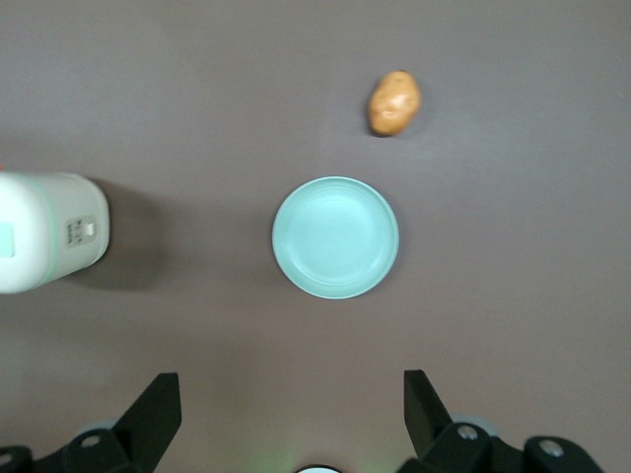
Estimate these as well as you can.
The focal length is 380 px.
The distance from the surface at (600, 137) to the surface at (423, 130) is 0.265 m.
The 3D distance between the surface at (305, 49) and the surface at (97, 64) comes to 0.337 m.
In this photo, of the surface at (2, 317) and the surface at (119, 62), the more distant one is the surface at (2, 317).
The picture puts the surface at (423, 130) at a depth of 0.586 m.
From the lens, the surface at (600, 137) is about 0.568 m away.
